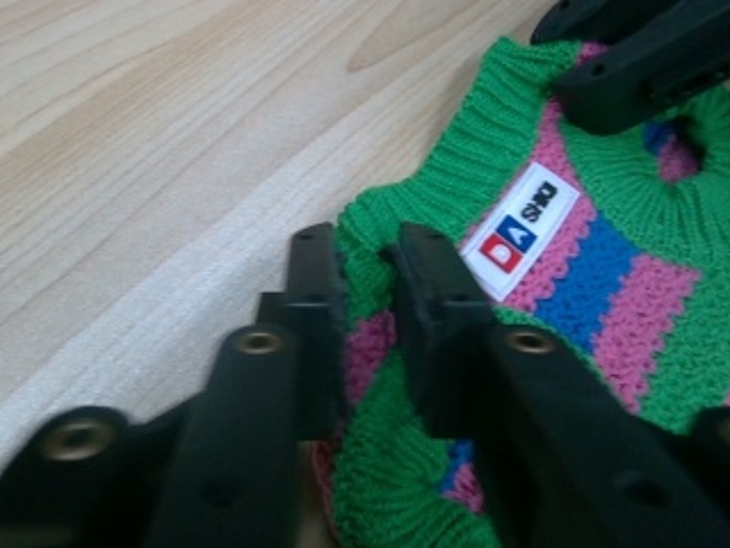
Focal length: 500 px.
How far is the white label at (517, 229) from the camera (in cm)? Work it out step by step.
Actual span: about 1.3 cm
Edge pixels: (494, 211), (542, 249)
Apparent span = sqrt((542 - 494)^2 + (249 - 211)^2) = 61 px
Depth = focal length * actual span / apparent span = 500 * 1.3 / 61 = 10.7 cm
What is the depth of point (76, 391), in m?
0.098
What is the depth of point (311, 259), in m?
0.091
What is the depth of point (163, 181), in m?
0.119
